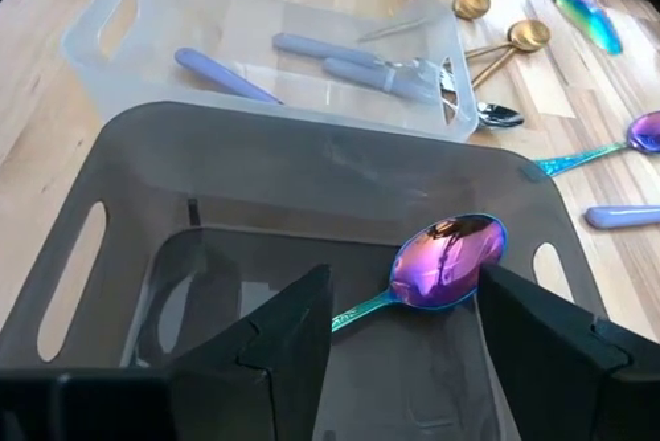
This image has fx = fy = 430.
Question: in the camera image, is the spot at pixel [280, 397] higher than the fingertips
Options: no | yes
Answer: no

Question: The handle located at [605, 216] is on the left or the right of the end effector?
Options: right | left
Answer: right

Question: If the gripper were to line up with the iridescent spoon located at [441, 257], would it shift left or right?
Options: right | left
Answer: right

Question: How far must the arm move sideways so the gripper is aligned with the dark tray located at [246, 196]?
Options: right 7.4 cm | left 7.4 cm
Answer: left 7.4 cm

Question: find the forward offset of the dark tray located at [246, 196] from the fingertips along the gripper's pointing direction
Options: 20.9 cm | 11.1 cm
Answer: 11.1 cm

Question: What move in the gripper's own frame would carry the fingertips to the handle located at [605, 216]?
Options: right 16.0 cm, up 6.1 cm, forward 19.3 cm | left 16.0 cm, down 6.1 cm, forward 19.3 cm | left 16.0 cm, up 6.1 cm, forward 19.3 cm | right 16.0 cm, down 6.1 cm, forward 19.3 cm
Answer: right 16.0 cm, down 6.1 cm, forward 19.3 cm

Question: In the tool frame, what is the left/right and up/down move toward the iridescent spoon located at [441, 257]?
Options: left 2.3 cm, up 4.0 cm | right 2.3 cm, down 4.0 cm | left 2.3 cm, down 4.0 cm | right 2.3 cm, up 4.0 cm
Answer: right 2.3 cm, down 4.0 cm

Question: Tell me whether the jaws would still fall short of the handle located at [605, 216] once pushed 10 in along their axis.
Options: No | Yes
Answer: No

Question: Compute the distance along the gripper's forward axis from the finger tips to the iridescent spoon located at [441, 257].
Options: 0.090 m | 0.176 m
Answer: 0.090 m

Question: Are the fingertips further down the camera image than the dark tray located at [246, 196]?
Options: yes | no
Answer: yes

